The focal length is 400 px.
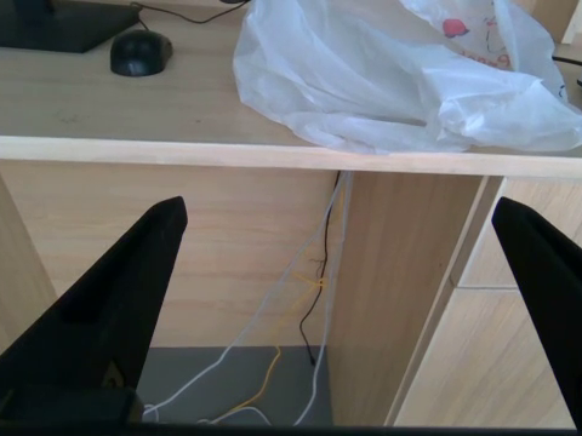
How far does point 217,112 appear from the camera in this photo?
335 mm

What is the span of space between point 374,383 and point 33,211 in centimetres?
81.3

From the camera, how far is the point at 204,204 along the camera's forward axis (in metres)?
0.895

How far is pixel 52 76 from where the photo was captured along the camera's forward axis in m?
0.385

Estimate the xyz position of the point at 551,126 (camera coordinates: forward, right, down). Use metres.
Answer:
(0.225, 0.156, -0.055)

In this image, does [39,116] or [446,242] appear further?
[446,242]

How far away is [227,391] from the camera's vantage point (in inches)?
43.16

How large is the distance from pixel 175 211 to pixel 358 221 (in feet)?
2.310

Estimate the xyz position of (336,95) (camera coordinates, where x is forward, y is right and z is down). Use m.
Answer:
(0.301, 0.035, -0.095)

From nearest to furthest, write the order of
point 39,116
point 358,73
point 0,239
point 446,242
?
point 358,73
point 39,116
point 446,242
point 0,239

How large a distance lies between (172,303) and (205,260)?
0.638ft

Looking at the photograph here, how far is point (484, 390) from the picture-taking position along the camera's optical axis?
0.520 metres

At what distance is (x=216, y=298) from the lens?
3.535 feet

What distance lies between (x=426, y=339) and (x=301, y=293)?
1.989ft

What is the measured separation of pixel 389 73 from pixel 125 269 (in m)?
0.218

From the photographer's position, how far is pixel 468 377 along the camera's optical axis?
50.1 centimetres

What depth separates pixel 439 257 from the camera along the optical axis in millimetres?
428

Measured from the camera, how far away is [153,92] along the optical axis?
36.7 cm

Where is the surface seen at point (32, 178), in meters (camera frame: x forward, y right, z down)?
(0.844, -0.544, -0.083)

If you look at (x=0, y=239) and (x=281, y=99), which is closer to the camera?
(x=281, y=99)

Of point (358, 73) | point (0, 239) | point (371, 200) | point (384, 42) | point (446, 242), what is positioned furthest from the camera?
point (0, 239)

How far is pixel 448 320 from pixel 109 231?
2.588 ft

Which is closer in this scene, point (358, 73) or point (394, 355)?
point (358, 73)
